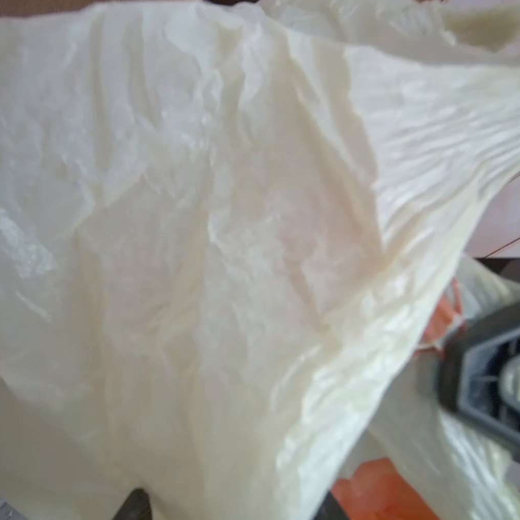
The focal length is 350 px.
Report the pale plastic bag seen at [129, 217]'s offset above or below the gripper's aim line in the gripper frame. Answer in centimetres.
6.9 cm up
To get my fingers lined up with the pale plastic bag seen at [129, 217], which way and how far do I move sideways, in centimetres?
2.2 cm left
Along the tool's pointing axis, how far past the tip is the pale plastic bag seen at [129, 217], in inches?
0.8 in
